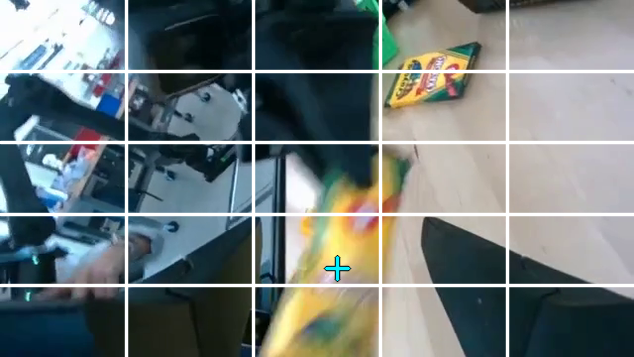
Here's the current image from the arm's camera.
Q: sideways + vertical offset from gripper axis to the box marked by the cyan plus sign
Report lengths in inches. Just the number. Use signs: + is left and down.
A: [+0.1, +0.8]
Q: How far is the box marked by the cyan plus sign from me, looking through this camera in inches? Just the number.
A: 4.9
